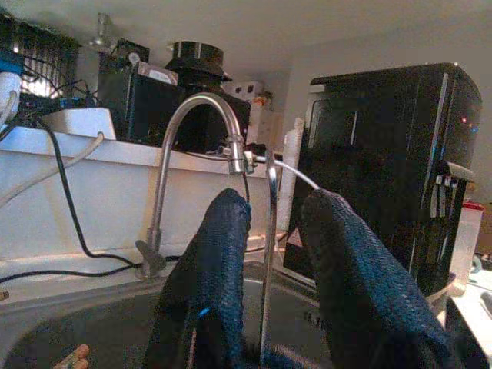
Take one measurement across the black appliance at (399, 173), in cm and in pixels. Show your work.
Physical size ~ 35.6 cm
Opposite edges: (300, 158), (466, 183)
Size in the image = sqrt((466 - 300)**2 + (183 - 158)**2) = 168 px
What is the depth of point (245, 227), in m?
0.088
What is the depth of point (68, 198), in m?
0.423
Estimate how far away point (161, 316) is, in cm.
6.2
